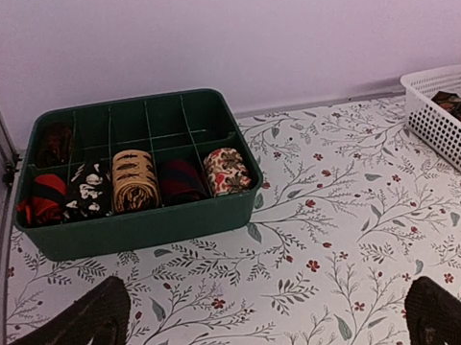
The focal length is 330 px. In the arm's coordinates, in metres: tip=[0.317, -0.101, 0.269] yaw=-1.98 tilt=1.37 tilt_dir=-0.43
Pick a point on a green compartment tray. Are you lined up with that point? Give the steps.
Green compartment tray: at (185, 125)
Spot straight below the gripper: below the image
Error right in the image ≈ -0.106 m
Error up in the image ≈ 0.360 m
Image right, in the arm's axes = (cos(yaw), sin(yaw)) = (cos(-1.98), sin(-1.98)) = (-0.398, -0.917)
Image up, in the arm's axes = (-sin(yaw), cos(yaw)) = (0.917, -0.398)
Move = error right × image right + error up × image up = -0.106 × (-0.398, -0.917) + 0.360 × (0.917, -0.398) = (0.372, -0.046) m
Goal = tip + move = (0.317, -0.101) + (0.372, -0.046) = (0.689, -0.147) m
Distance to move = √(0.372² + (-0.046)²) = 0.375 m
Lined up (within 0.02 m)? 0.375 ≥ 0.02, so no
